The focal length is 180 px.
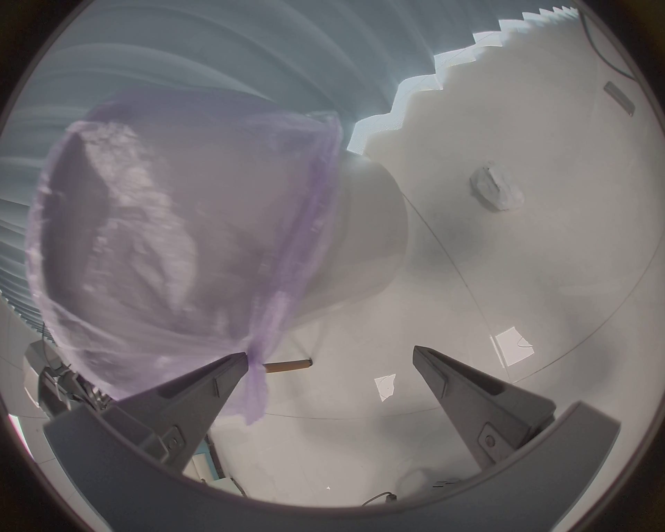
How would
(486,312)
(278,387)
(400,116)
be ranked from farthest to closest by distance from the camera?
(278,387)
(400,116)
(486,312)

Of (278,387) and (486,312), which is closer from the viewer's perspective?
(486,312)

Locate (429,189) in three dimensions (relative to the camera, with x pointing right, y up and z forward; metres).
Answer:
(0.230, 0.179, 0.374)

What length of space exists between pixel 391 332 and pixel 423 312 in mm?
88

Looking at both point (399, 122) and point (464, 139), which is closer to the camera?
point (464, 139)

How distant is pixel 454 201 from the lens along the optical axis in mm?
329

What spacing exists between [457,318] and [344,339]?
29.5cm

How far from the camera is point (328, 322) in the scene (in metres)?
0.533

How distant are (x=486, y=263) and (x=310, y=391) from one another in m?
0.639

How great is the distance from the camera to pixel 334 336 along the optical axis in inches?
19.97

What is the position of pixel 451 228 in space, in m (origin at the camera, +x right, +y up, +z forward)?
(0.250, 0.078, 0.330)

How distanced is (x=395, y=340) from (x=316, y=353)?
28.9cm

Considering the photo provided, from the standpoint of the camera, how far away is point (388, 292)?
410 millimetres

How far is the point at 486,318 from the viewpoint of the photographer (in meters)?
0.250

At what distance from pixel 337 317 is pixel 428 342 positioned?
0.855 feet

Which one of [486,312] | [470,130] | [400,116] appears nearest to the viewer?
[486,312]

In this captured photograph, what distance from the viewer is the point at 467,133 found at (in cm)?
30.6

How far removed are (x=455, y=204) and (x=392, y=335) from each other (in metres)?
0.321

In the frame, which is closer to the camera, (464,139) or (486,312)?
(486,312)

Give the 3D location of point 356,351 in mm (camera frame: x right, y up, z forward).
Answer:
(64, -227, 443)

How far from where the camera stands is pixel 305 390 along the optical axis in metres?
0.566

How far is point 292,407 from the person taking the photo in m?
0.595

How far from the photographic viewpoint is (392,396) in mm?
346
